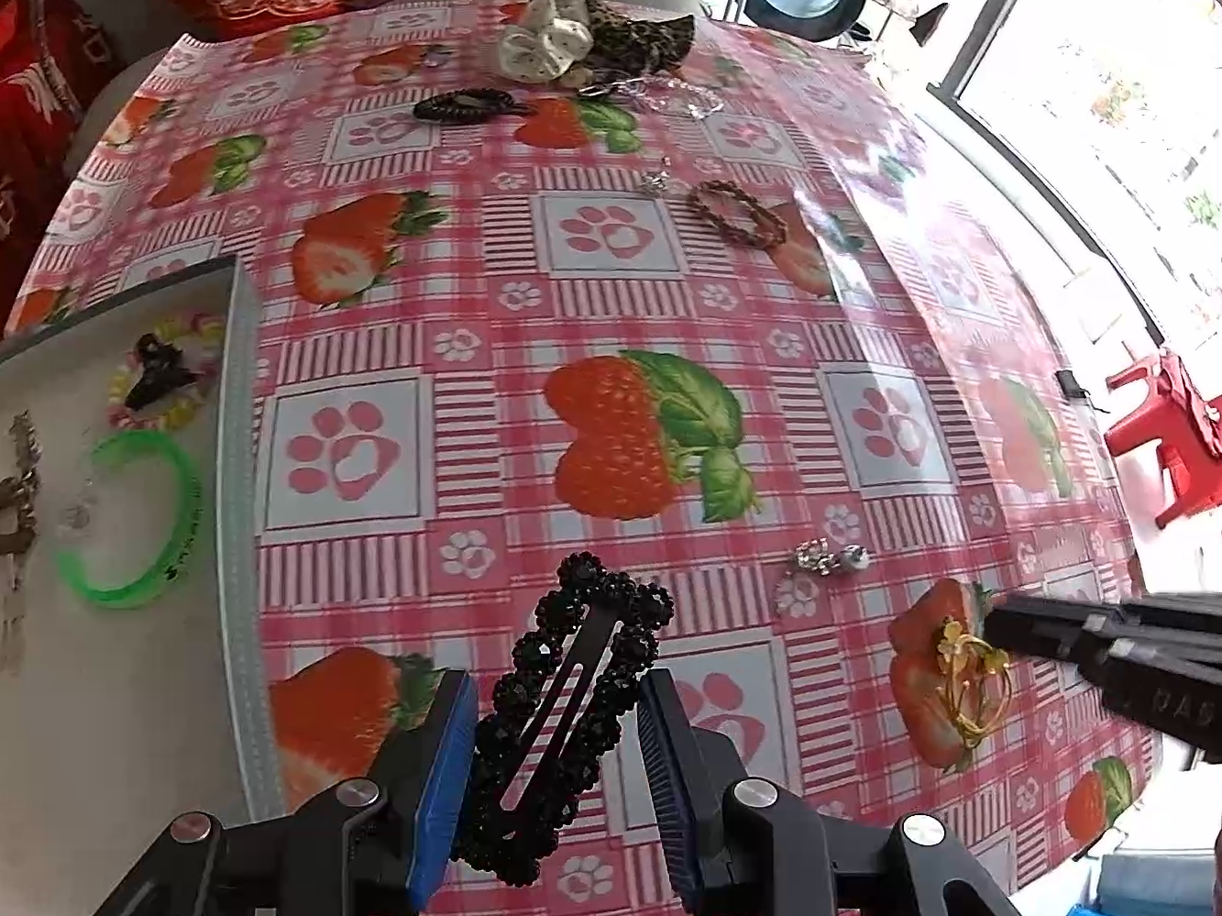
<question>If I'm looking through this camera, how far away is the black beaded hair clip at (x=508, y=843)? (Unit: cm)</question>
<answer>It's 11 cm away.</answer>
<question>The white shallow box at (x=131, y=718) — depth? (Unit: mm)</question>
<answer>I'd estimate 170 mm.</answer>
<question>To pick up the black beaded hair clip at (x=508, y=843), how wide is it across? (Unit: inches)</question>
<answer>Probably around 1 in.</answer>
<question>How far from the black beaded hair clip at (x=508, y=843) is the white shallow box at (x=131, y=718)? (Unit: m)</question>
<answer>It comes to 0.17 m.</answer>
